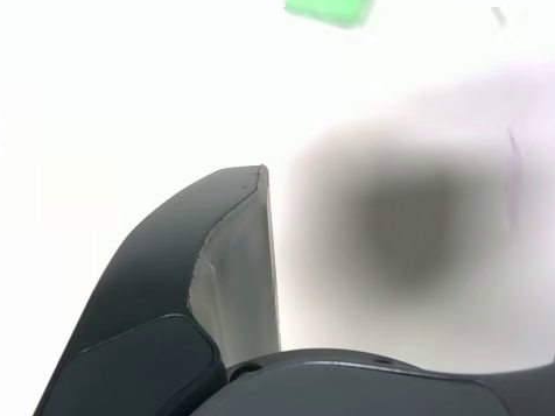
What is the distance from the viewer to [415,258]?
0.283 meters

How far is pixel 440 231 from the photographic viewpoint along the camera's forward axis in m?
0.276

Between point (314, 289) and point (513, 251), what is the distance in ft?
0.402

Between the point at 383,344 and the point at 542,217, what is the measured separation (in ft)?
0.409

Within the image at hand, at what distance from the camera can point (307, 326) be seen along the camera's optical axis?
30.4 cm

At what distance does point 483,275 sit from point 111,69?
0.258 m

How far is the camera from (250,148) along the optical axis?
0.897 feet

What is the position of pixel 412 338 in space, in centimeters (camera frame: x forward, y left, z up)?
(29.9, -8.8, -8.6)

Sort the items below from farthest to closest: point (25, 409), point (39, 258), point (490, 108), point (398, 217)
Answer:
point (25, 409) → point (39, 258) → point (398, 217) → point (490, 108)

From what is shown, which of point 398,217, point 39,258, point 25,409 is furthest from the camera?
point 25,409

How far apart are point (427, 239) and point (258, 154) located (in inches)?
4.52

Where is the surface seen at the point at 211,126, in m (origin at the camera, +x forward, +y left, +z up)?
(0.272, 0.039, 0.049)

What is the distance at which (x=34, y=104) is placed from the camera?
0.915 ft

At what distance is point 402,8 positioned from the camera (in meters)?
0.244

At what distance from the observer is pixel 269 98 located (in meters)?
0.264

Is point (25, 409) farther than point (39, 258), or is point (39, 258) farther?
point (25, 409)

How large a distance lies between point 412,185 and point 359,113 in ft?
0.173

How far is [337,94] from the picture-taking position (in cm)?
26.0

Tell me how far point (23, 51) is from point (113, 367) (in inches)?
10.57

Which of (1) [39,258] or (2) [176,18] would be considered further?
(1) [39,258]

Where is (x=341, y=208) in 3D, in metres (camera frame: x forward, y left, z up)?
(0.279, -0.039, 0.000)

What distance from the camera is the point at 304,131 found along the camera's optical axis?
0.877 feet

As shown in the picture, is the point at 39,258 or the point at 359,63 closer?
the point at 359,63
